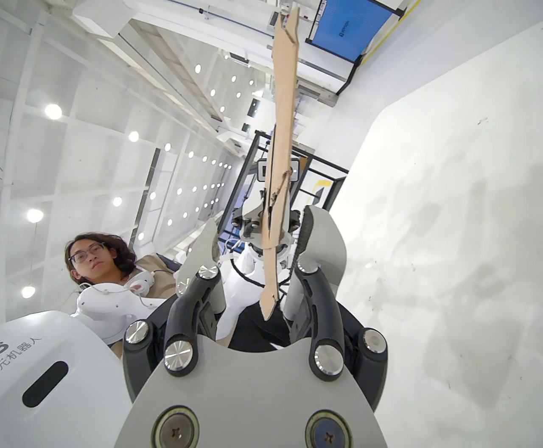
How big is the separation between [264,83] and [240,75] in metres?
0.653

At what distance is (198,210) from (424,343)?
6574 mm

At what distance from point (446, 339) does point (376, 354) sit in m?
0.225

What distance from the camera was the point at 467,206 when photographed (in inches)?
8.95

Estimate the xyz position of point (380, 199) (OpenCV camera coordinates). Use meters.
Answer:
(0.263, -0.040, 0.422)

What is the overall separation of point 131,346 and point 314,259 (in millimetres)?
80

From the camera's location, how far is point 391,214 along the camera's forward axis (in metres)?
0.369

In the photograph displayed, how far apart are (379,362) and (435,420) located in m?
0.229

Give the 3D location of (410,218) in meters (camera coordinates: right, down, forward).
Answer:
(0.252, 0.001, 0.318)

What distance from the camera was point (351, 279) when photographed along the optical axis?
1.363 ft

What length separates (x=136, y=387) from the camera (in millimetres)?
57

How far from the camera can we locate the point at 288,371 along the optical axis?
0.055 m

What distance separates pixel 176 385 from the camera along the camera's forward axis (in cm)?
5.2

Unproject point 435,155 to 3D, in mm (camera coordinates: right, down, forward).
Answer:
(292, -102, 307)

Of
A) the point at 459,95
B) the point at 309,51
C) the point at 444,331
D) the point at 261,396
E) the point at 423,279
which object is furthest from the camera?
the point at 309,51

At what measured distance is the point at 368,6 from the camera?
7.379 ft

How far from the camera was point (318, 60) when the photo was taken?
3.337 m

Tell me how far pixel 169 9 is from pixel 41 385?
12.520 feet

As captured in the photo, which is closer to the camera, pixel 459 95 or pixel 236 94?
pixel 459 95

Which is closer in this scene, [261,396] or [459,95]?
[261,396]

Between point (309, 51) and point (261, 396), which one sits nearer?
point (261, 396)

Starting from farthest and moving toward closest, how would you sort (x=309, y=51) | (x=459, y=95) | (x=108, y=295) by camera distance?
(x=309, y=51) → (x=108, y=295) → (x=459, y=95)

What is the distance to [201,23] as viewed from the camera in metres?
2.561
